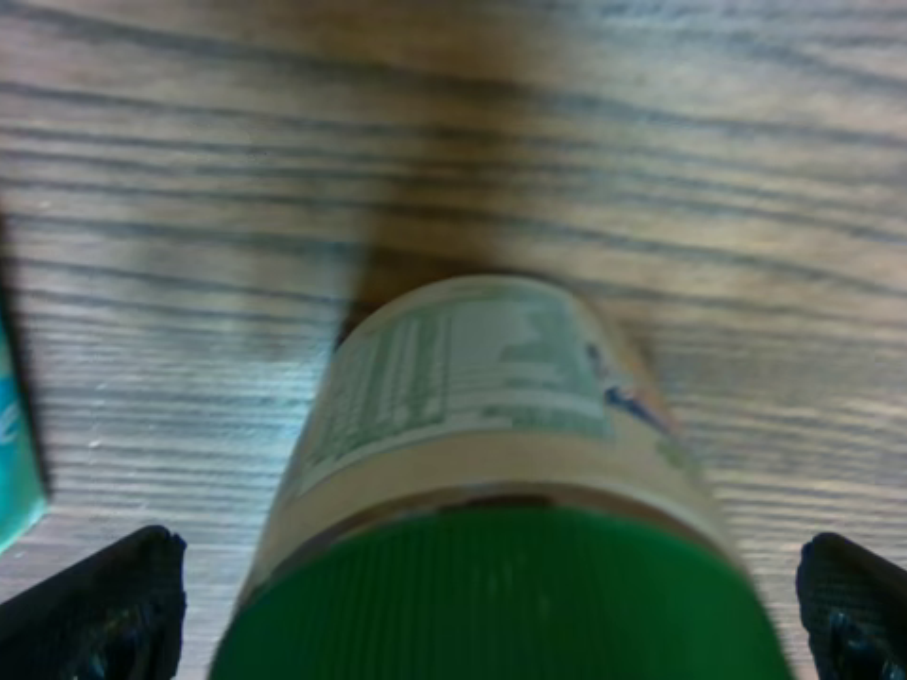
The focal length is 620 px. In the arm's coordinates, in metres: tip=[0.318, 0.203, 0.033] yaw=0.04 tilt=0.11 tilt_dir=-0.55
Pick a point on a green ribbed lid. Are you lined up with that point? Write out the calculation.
Green ribbed lid: at (514, 586)
Spot straight below the gripper: (489, 417)
Offset right in the image ≈ -0.002 m
Offset up in the image ≈ 0.038 m, after correcting for the viewing angle (in raw pixels, the point is below the landing spot)
Image right, in the arm's axes = (cos(yaw), sin(yaw)) = (cos(0.04), sin(0.04)) = (0.999, 0.040)
Image up, in the arm's axes = (-sin(yaw), cos(yaw)) = (-0.040, 0.999)
Move = offset right × image right + offset up × image up = -0.002 × (0.999, 0.040) + 0.038 × (-0.040, 0.999) = (-0.004, 0.038) m
New position = tip + move = (0.318, 0.203) + (-0.004, 0.038) = (0.314, 0.241) m
Length of the move = √((-0.004)² + 0.038²) = 0.038 m
Lined up (within 0.02 m)? 0.038 ≥ 0.02, so no
